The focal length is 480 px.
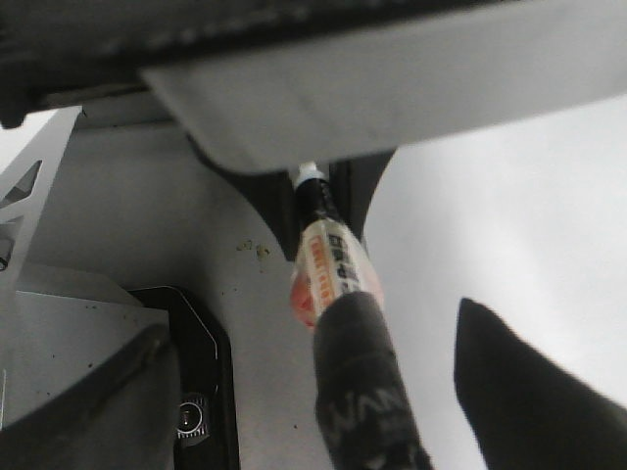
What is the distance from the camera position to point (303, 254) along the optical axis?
164mm

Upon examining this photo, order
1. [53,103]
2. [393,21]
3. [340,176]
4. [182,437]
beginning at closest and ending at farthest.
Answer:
[393,21]
[53,103]
[340,176]
[182,437]

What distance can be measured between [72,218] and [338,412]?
1190mm

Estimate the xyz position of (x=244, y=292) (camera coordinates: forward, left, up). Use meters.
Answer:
(1.094, 0.150, -0.155)

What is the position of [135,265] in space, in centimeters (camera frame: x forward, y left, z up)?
(110.6, 39.9, -9.6)

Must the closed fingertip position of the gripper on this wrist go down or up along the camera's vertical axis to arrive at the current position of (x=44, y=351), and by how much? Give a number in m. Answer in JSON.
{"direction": "down", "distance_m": 0.112}

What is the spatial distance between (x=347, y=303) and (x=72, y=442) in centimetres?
7.4

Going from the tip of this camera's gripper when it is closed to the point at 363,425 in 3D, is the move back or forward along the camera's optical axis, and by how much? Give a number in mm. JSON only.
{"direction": "back", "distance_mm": 26}

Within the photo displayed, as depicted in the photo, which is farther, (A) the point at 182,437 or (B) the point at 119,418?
(A) the point at 182,437

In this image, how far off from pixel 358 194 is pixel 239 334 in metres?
0.937

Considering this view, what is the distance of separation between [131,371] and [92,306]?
630 millimetres

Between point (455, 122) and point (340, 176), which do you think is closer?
point (455, 122)

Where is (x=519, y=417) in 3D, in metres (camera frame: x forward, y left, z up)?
(0.085, -0.036, -0.034)

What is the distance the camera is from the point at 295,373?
3.362 feet

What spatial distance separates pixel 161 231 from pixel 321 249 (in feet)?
3.437

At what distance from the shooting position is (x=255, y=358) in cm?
103.5

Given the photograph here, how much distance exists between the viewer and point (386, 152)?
156 millimetres

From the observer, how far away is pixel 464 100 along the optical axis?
0.061 metres

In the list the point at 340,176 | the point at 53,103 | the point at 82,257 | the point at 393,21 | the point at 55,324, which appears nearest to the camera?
the point at 393,21

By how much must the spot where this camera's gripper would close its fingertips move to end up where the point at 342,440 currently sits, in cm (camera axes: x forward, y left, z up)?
(-2.5, -0.3, -0.9)

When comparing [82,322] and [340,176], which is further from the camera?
[82,322]

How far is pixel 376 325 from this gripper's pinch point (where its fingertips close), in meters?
0.015

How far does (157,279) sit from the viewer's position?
1096 millimetres

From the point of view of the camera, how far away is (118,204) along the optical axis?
1163 millimetres

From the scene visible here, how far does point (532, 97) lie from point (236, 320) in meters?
1.047

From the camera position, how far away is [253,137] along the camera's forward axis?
60 millimetres

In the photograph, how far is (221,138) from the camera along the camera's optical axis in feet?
0.197
